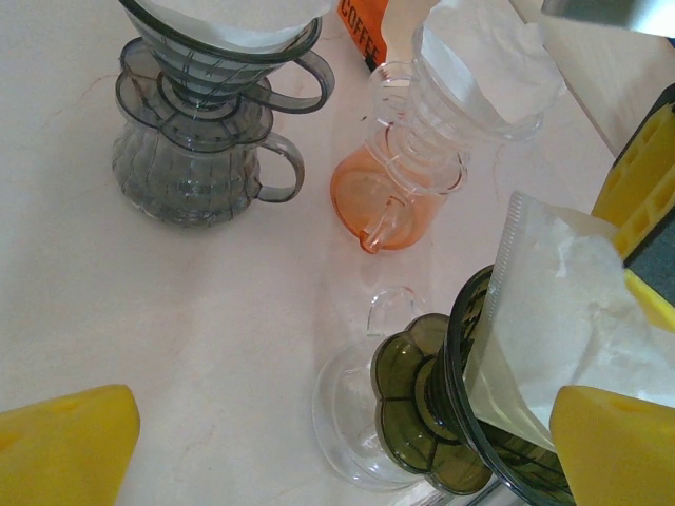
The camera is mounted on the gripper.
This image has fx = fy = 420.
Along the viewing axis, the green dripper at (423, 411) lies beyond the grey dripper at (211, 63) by 3.4cm.
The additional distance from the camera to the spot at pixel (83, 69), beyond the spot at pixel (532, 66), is 6.0cm.
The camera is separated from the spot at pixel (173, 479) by 24.9cm.
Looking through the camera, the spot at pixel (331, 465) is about 28.9cm away.
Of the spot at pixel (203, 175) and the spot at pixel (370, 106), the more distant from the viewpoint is the spot at pixel (370, 106).
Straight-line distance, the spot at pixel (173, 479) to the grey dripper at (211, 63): 23.6cm.
